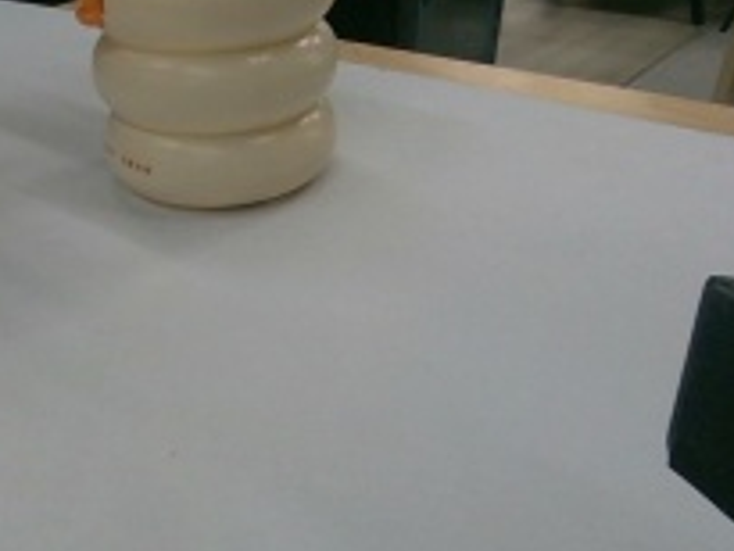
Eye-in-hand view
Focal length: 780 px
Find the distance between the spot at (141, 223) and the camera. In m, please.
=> The camera is 0.311 metres from the spot at (141, 223).
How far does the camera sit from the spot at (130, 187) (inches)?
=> Somewhere near 12.7 inches.
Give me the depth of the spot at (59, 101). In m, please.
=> About 0.436 metres.
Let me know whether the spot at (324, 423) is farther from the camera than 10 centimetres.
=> Yes
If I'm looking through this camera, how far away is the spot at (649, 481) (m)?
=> That's 0.204 metres.
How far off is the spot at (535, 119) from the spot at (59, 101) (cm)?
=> Straight line: 26.3 centimetres.
